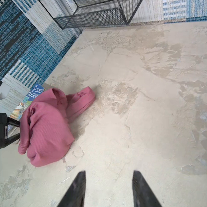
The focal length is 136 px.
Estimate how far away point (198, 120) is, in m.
0.241
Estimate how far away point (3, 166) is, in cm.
42.6
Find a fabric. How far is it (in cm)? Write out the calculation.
Position in the image: (47, 130)
Endpoints: (27, 108), (70, 131)
Size in pixels = √((70 − 27)² + (131 − 108)²) = 49 px
True size ≈ 11.2 cm
Distance = focal length × true size ÷ size in pixels = 136 × 11.2 ÷ 49 = 31.1 cm
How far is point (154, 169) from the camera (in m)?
0.235
